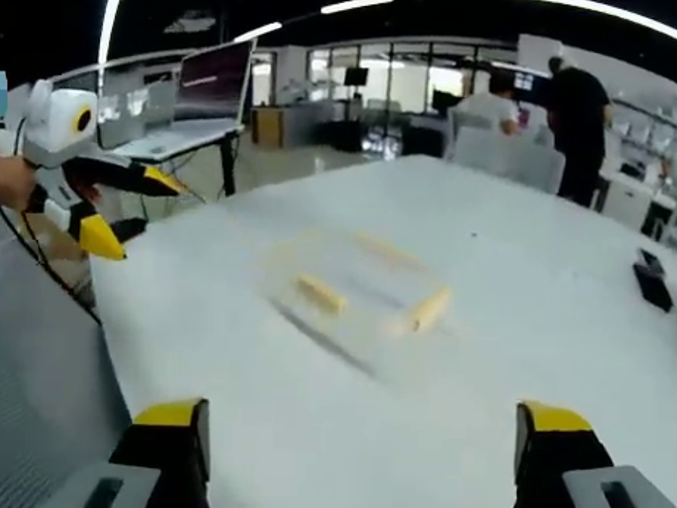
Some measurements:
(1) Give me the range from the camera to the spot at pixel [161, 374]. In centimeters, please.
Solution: about 26.1 centimeters
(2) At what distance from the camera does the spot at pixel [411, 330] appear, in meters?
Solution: about 0.327 meters
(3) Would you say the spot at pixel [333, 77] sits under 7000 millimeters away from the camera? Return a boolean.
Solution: true
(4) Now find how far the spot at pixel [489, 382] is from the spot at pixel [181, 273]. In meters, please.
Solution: about 0.421 meters
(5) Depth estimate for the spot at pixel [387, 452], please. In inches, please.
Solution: about 8.1 inches
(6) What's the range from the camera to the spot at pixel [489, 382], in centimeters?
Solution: about 26.0 centimeters
